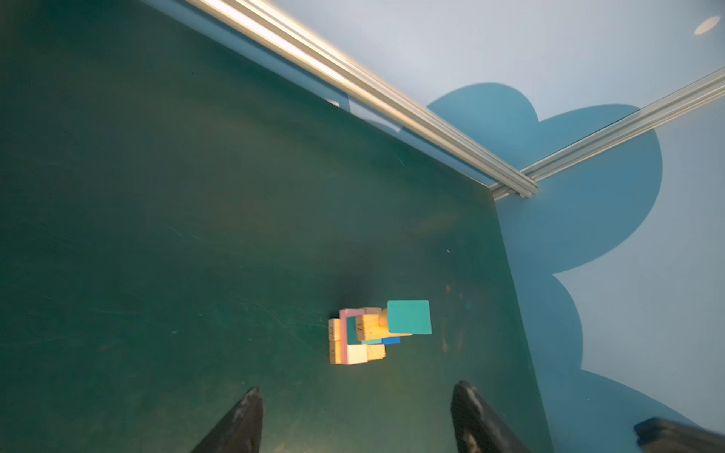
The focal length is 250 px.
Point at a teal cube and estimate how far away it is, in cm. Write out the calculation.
Pixel: (409, 313)
Edge pixels: (387, 317), (430, 317)
Size in the image = 430 - 387 = 43 px
True size ≈ 4.3 cm
Depth = focal length * true size / size in the image = 250 * 4.3 / 43 = 25.0 cm
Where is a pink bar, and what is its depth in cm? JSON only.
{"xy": [343, 324], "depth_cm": 30.8}
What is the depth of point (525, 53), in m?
0.399
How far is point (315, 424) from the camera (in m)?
0.282
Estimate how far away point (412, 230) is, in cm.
47.4
